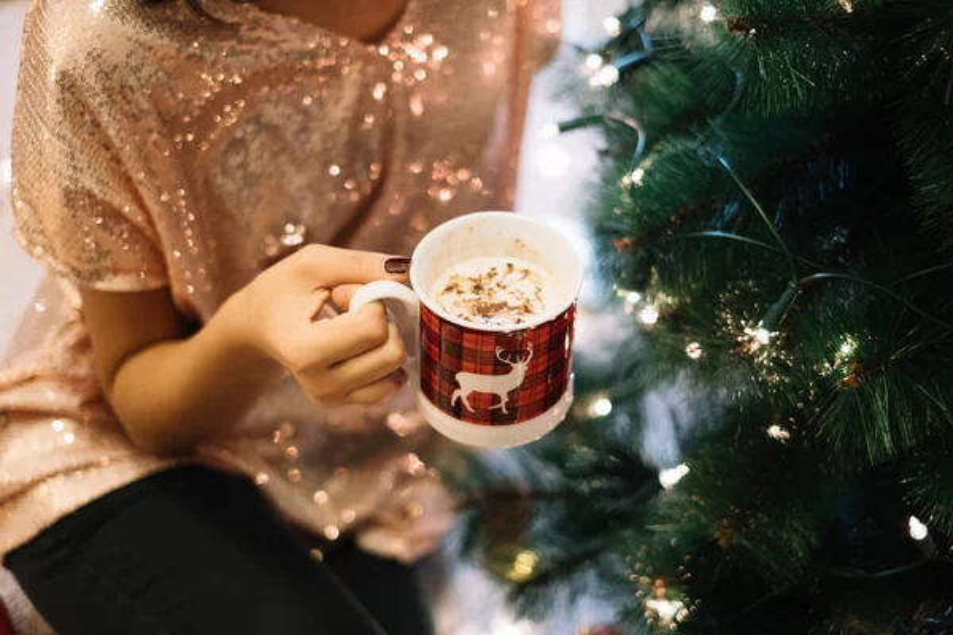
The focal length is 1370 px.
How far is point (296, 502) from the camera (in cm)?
92.8
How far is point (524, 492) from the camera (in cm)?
90.5
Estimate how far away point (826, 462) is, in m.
0.700
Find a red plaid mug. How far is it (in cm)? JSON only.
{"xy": [486, 354], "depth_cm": 62.8}
